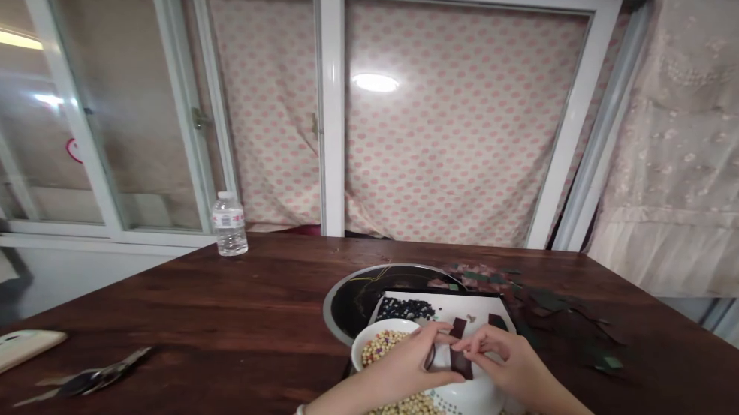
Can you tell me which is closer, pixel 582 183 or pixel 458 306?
pixel 458 306

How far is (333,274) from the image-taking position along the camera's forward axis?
611 mm

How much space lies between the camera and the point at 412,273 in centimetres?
59.6

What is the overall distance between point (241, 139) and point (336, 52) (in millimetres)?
501

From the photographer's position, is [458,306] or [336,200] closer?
[458,306]

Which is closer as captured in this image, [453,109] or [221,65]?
[453,109]

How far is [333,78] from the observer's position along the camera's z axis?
0.706 metres

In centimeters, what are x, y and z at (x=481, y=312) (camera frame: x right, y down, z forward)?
(21.2, 26.8, 42.3)

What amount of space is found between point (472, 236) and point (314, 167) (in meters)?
0.667

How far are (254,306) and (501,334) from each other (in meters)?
0.447

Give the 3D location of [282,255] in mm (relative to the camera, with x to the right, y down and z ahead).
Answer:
(-234, 179, 742)

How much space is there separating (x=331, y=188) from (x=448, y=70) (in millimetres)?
614

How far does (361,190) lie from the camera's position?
0.869 metres

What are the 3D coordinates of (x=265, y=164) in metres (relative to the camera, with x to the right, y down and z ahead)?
(-0.339, -0.194, 0.903)

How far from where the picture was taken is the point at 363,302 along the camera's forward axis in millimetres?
497

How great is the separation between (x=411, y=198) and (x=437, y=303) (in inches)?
19.17

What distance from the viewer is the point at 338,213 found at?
34.24 inches

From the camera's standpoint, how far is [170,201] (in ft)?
3.623

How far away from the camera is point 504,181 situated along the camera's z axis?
0.754 metres

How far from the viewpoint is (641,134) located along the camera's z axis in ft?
1.691

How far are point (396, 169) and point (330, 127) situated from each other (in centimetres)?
25.7
